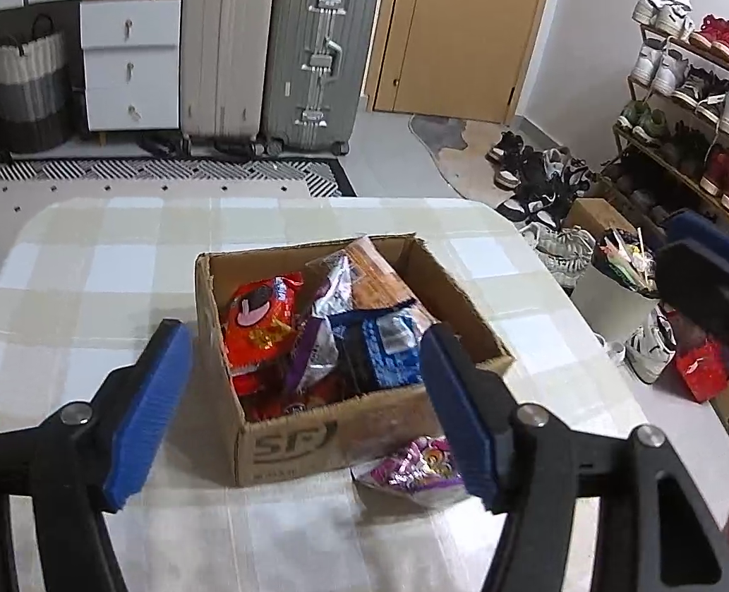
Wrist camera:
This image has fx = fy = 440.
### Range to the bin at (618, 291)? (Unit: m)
~1.092 m

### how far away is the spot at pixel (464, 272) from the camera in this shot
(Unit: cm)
~55.7 cm

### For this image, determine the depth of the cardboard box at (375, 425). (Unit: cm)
~29.3 cm

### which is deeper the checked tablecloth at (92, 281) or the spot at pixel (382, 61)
the spot at pixel (382, 61)

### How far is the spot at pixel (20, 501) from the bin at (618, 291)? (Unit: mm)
~1316 mm

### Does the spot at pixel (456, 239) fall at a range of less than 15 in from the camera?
no

